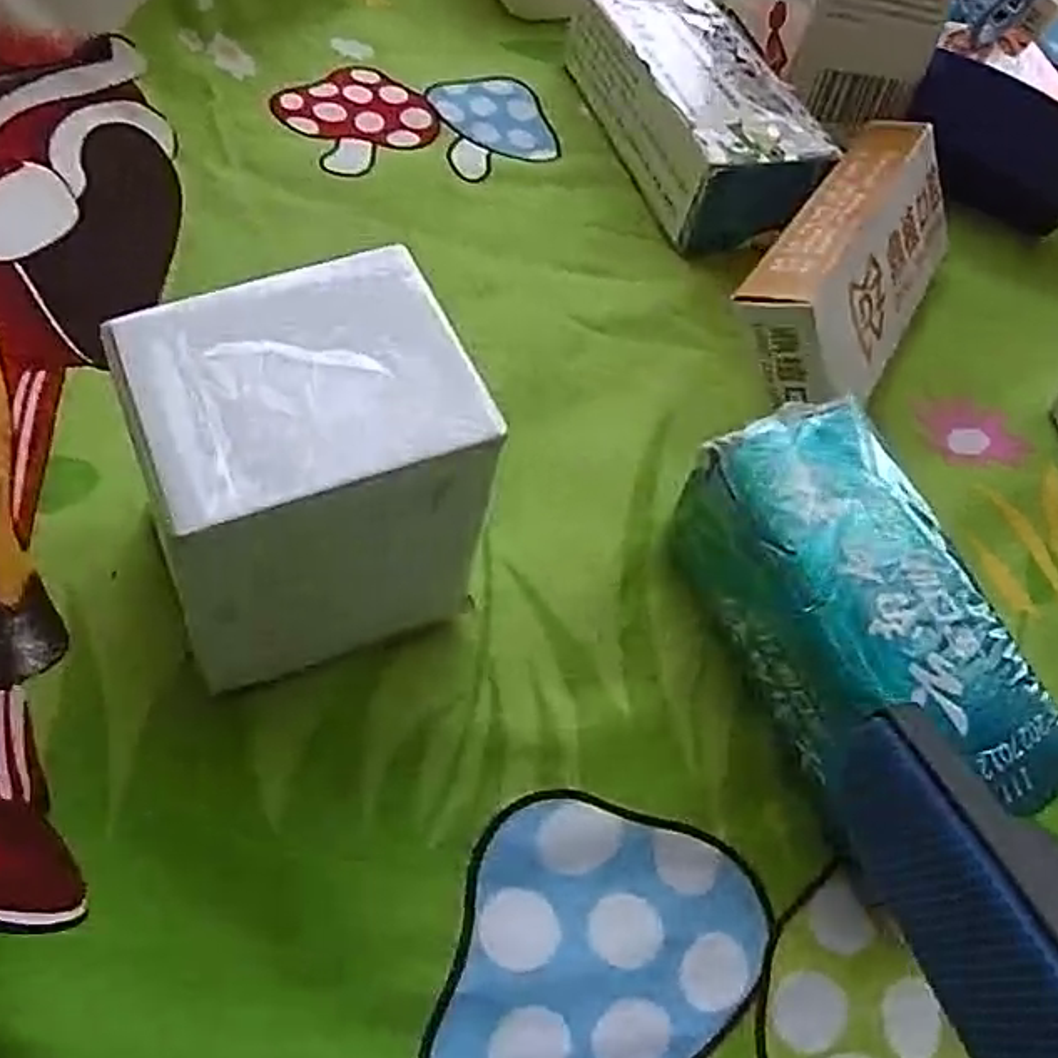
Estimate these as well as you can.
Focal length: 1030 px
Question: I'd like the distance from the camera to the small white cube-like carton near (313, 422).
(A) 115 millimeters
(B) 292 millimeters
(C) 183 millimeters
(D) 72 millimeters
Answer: (A) 115 millimeters

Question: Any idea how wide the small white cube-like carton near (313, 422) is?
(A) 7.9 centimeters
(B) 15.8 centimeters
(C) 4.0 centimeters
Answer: (C) 4.0 centimeters

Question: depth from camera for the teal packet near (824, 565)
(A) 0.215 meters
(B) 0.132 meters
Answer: (B) 0.132 meters

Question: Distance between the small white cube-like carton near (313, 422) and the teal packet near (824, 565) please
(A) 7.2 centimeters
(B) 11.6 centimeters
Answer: (A) 7.2 centimeters

